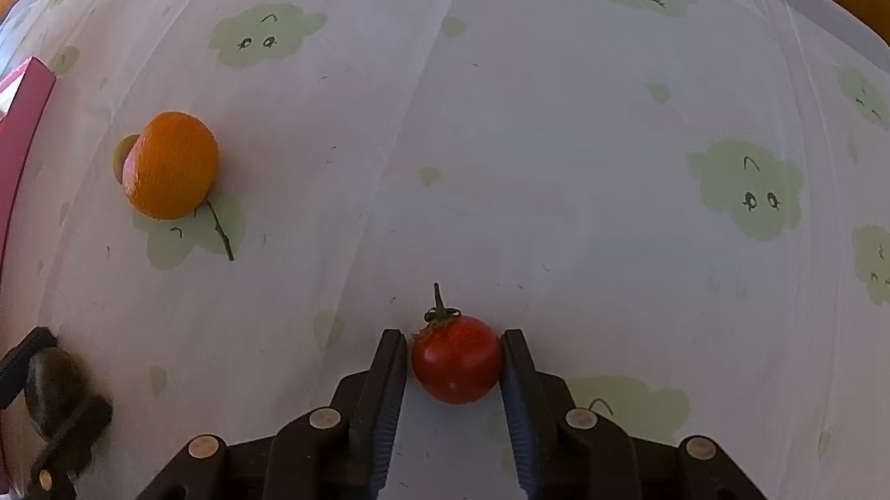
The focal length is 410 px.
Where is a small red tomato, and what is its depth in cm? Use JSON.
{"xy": [458, 358], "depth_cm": 10.1}
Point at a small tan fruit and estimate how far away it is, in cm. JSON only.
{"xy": [117, 168], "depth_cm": 12.9}
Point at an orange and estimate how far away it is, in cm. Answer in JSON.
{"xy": [172, 162], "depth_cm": 11.4}
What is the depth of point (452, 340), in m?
0.103
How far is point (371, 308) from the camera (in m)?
0.126
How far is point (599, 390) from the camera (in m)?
0.115
